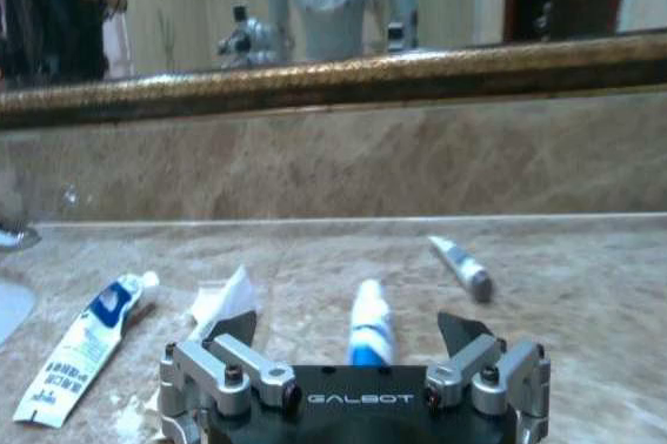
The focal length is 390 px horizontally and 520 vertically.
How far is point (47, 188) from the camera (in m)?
0.653
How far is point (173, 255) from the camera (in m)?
0.536
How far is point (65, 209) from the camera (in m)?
0.656
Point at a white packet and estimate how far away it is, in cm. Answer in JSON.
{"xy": [93, 337], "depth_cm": 35.8}
